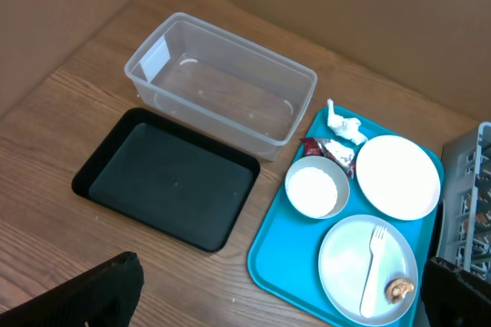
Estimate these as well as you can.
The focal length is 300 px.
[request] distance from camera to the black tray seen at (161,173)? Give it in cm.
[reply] 54 cm.
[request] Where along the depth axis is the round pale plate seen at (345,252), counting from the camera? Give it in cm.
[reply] 53 cm.
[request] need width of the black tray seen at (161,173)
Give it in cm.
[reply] 19 cm.
